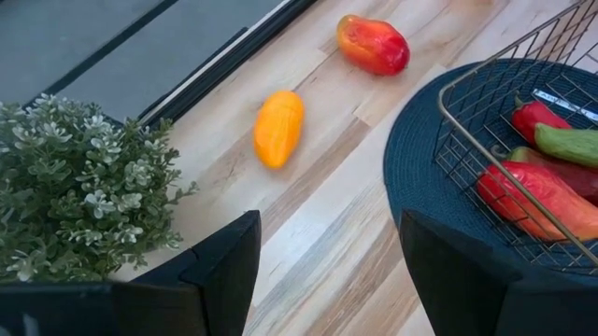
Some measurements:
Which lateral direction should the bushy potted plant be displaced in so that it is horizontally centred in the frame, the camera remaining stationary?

right

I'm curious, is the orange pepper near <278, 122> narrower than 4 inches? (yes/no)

yes

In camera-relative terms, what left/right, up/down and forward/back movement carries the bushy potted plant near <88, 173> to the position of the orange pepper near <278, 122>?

right by 5.3 inches, up by 2.4 inches, forward by 5.9 inches

